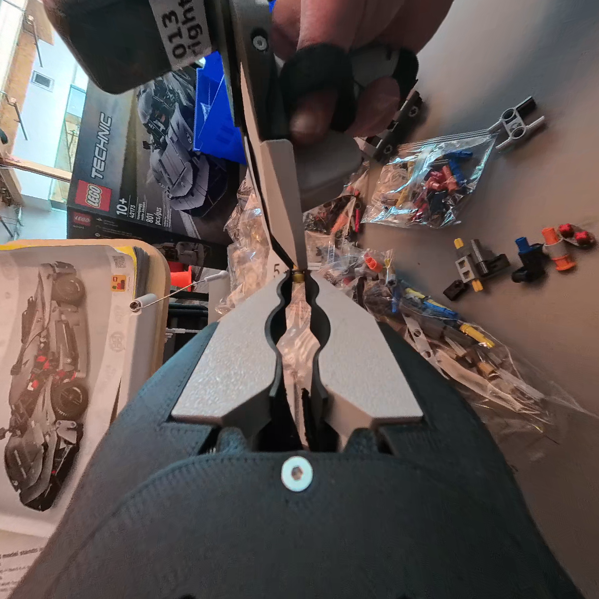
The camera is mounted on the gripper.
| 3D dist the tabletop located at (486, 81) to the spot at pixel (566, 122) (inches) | 3 |
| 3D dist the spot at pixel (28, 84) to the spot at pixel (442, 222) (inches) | 297 |
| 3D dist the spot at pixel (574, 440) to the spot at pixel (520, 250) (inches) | 4 |
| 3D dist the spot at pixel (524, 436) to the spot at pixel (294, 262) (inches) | 7 |
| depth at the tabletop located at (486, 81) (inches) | 7 |
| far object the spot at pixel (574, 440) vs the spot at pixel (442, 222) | spot at pixel (442, 222) |
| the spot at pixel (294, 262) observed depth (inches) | 5 |
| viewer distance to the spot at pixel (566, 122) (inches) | 6 |
